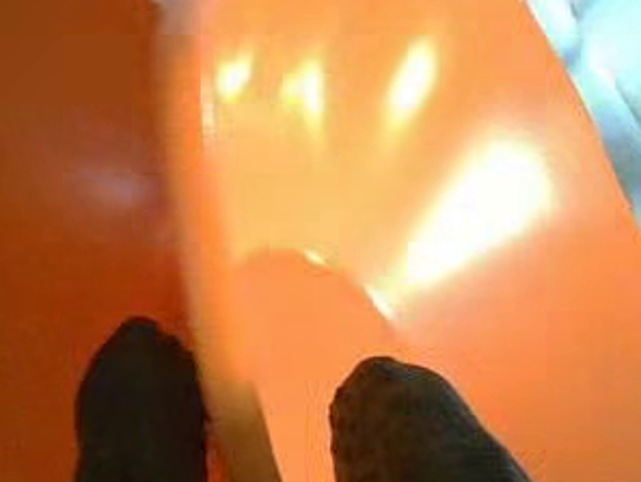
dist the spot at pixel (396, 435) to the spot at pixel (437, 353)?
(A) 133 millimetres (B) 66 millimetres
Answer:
A
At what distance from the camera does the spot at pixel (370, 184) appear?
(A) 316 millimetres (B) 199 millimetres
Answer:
B
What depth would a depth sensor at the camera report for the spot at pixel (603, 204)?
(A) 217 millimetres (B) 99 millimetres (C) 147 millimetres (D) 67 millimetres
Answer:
A
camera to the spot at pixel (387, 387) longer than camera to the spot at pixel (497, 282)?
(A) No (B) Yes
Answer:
A
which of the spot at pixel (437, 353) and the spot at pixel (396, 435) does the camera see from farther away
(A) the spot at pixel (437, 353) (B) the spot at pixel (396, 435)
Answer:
A
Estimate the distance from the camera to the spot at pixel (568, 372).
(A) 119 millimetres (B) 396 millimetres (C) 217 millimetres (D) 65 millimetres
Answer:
C
